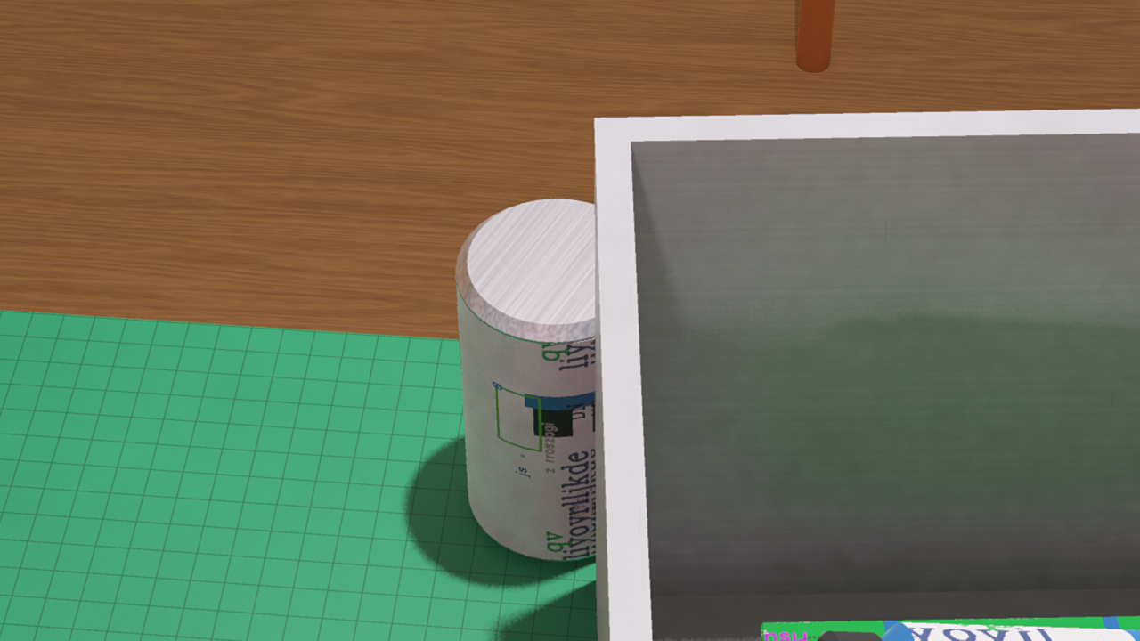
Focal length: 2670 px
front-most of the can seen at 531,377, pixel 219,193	the can seen at 531,377
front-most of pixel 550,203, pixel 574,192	pixel 550,203
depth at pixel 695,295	82.0 centimeters
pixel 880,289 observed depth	81.9 centimeters
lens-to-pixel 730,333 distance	83.3 centimeters
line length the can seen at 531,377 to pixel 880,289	12.3 centimeters
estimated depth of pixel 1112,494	89.3 centimeters
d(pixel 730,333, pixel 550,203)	9.5 centimeters
